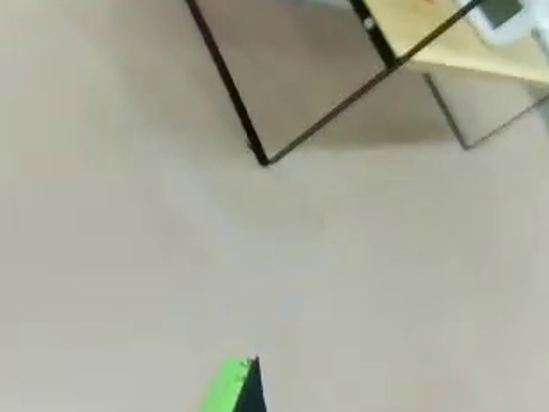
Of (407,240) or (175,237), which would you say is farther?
(407,240)

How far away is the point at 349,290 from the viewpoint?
2.214 feet

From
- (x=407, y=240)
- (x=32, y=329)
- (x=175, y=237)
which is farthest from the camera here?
(x=407, y=240)

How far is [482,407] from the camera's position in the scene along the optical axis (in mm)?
731

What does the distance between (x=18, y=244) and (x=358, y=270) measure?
0.401 metres

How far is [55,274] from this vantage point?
0.413 metres

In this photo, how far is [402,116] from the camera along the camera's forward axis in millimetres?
898

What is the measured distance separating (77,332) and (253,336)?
6.94 inches

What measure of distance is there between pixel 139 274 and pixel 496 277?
0.569 metres

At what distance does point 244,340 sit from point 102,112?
0.229 meters

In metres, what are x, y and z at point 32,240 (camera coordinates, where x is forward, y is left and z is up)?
(0.413, 0.163, -0.024)

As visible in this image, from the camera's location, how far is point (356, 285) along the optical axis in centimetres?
68.8

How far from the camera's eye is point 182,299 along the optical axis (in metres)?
0.494

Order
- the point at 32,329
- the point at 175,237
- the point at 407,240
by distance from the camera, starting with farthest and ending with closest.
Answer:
the point at 407,240 > the point at 175,237 > the point at 32,329

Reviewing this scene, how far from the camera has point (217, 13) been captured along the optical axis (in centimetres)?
68.3

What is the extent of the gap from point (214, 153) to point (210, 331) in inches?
7.86

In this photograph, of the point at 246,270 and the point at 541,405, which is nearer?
the point at 246,270

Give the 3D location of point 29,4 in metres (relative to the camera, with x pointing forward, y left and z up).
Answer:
(0.526, 0.216, 0.183)

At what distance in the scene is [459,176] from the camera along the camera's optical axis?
902mm

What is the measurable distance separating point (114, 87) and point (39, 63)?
80mm

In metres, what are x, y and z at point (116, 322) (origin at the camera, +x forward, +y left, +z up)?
(0.434, 0.109, -0.082)

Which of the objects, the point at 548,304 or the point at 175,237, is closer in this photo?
the point at 175,237

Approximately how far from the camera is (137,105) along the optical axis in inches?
22.71
